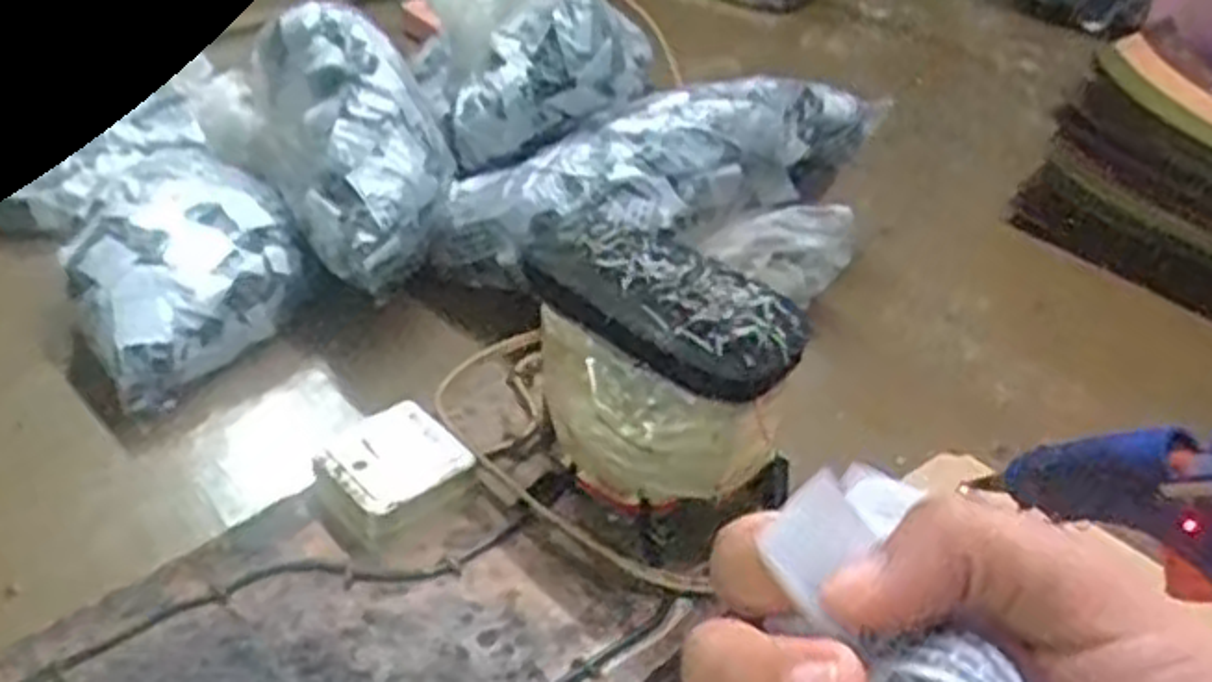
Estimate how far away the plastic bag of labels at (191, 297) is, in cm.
53.5
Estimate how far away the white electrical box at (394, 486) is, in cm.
40.9
